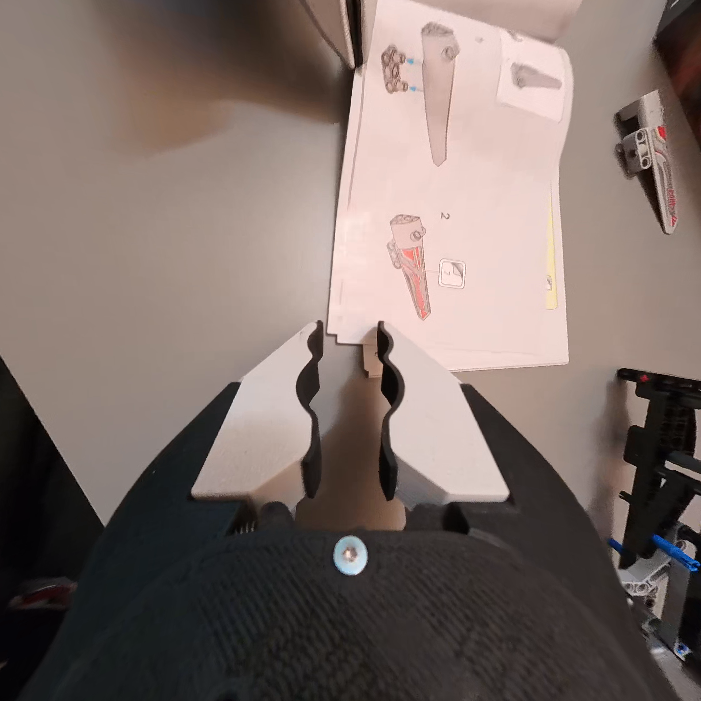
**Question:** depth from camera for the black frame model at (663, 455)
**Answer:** approx. 160 millimeters

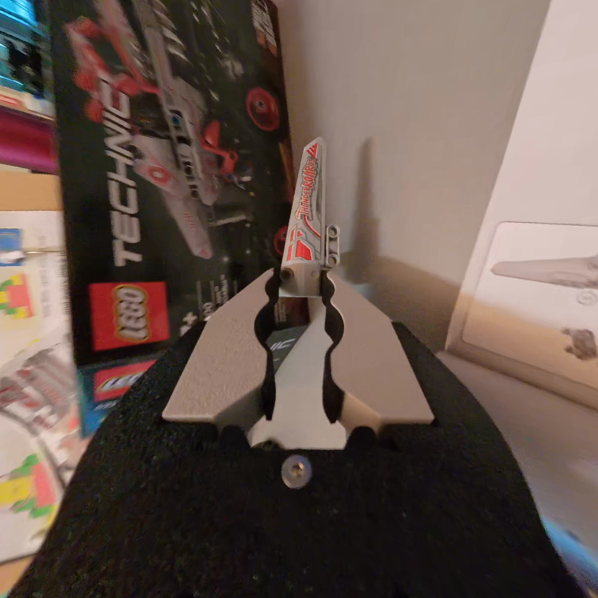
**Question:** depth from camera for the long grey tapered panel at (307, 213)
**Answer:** approx. 137 millimeters

